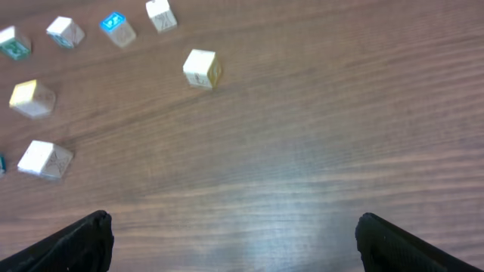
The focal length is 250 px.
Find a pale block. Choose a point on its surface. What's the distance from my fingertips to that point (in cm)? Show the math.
Where the fingertips would meet: at (239, 225), depth ≈ 9.5 cm
Pale block: at (32, 99), depth ≈ 29.8 cm
Ahead = object depth - fingertip depth = 29.8 - 9.5 = 20.3 cm
Right of the fingertips ≈ -25.4 cm
Down from the fingertips ≈ -7.9 cm
Total distance = √(ahead² + right² + down²) = √(20.3² + (-25.4)² + (-7.9)²) = 33.5 cm
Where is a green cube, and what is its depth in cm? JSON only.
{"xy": [16, 47], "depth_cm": 37.7}
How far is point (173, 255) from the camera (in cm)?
21.1
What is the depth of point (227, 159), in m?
0.243
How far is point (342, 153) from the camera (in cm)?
22.3
